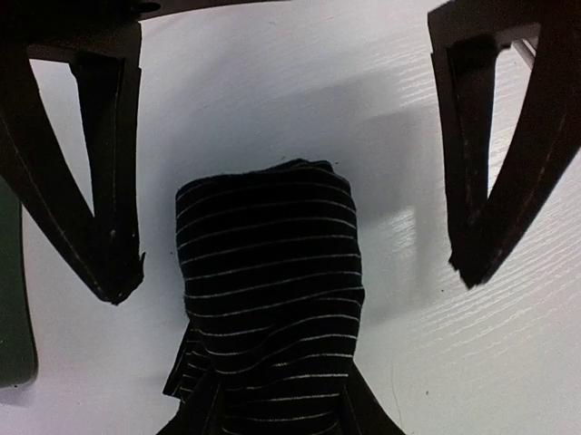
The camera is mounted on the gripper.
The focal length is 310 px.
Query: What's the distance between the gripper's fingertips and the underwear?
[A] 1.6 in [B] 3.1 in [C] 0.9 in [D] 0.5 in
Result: [A] 1.6 in
